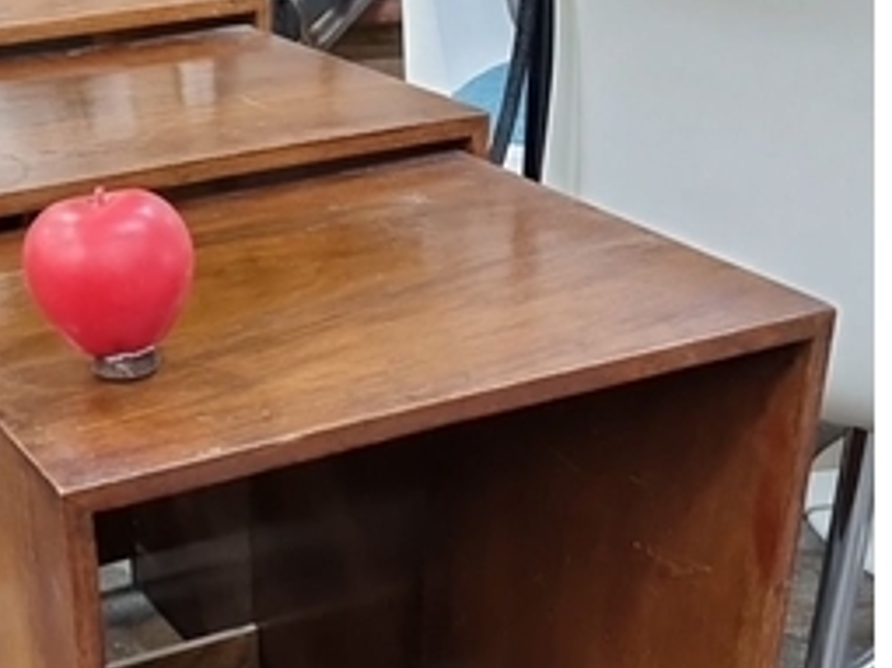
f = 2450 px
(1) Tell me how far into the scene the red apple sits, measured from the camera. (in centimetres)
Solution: About 101.4 cm
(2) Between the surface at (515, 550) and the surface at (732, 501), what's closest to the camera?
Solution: The surface at (732, 501)
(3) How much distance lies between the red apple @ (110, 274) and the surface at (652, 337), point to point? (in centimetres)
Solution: About 24.0 cm
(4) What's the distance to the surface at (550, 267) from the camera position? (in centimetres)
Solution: About 113.9 cm
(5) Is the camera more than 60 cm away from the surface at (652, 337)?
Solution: Yes
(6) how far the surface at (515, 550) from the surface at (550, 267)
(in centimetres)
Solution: About 23.6 cm
